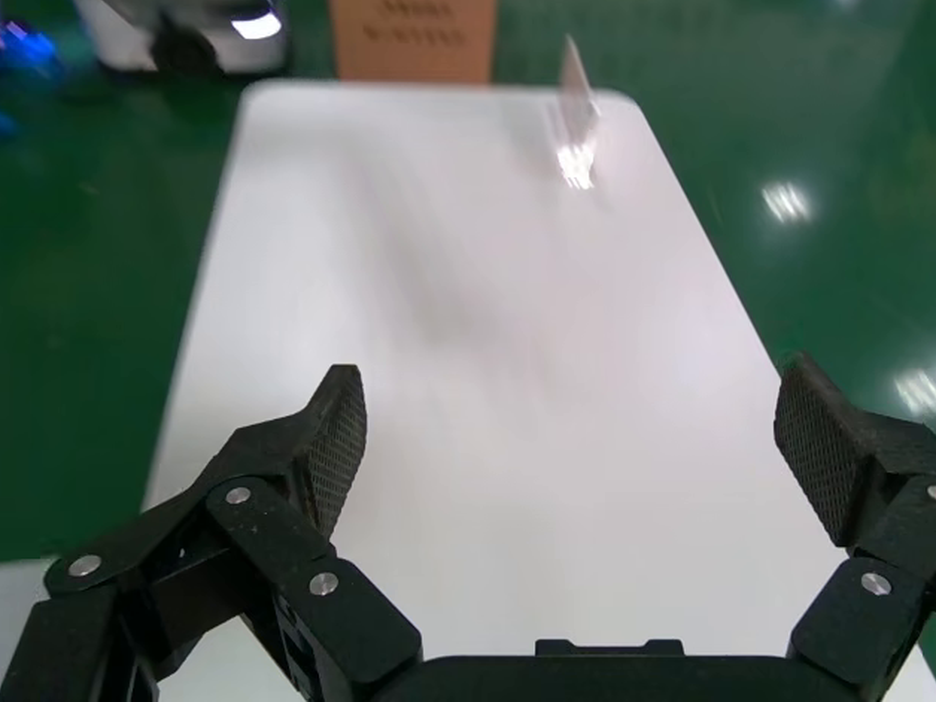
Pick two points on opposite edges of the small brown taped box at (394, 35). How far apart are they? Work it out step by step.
Actual span ≈ 28.2 cm
Edge pixels: (334, 35), (494, 35)
Apparent span = 494 - 334 = 160 px
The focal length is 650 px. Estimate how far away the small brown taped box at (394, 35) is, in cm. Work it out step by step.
Distance = focal length * actual span / apparent span = 650 * 28.2 / 160 = 114.6 cm
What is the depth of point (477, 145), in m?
0.79
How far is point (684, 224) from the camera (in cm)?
74.9
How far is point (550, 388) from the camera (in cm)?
62.9
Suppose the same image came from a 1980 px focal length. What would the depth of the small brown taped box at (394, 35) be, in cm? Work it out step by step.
Distance = focal length * actual span / apparent span = 1980 * 28.2 / 160 = 349.0 cm
